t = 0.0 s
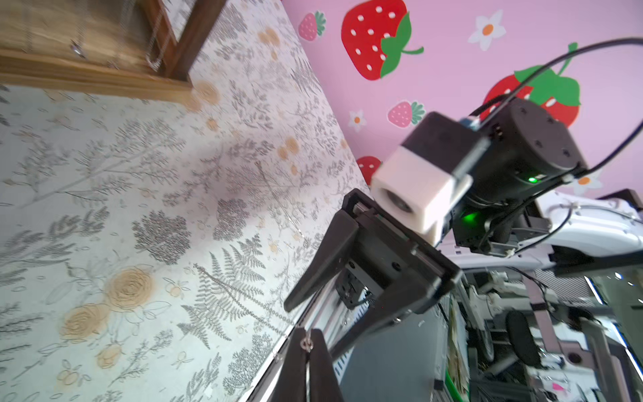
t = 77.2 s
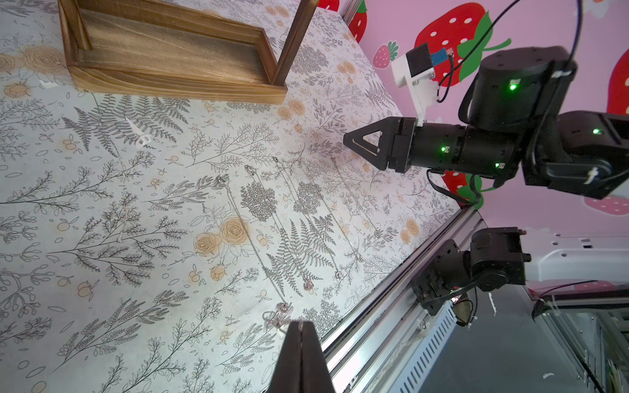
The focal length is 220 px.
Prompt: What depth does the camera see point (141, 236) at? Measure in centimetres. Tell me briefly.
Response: About 25.7 cm from the camera.

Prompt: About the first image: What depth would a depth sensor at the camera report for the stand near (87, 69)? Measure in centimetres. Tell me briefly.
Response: 22.4 cm from the camera.

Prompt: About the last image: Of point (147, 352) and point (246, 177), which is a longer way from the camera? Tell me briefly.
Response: Point (246, 177) sits farther back.

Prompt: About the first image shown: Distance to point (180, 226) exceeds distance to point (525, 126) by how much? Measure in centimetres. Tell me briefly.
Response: I'd say 12.9 cm.

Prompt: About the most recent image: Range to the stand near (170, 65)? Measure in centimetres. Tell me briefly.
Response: Its depth is about 35.6 cm.

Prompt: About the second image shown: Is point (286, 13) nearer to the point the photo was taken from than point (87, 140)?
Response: Nope.

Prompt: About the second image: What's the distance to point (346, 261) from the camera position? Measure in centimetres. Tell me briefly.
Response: It's 36.7 cm away.

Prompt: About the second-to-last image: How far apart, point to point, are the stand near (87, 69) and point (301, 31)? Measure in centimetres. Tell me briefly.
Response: Approximately 58.9 cm.

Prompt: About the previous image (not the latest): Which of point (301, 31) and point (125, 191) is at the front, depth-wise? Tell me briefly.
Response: The closer one is point (125, 191).

